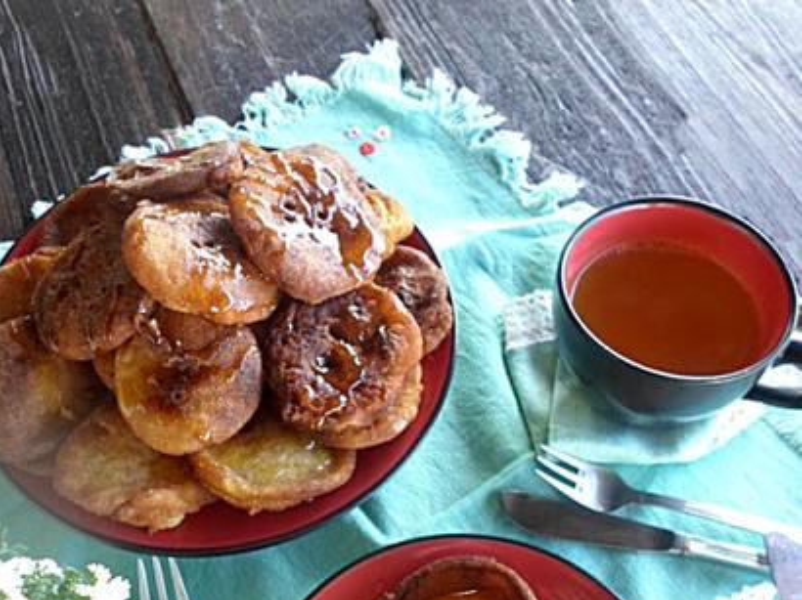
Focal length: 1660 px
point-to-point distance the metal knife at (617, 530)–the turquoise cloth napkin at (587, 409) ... 0.066 m.
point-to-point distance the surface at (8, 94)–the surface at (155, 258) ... 0.308 m.
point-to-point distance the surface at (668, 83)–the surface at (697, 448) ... 0.264 m.
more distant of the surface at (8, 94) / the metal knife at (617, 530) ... The surface at (8, 94).
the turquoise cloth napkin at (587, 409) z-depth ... 0.778 m.
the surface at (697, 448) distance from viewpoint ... 0.773 m.
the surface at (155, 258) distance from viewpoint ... 0.657 m.
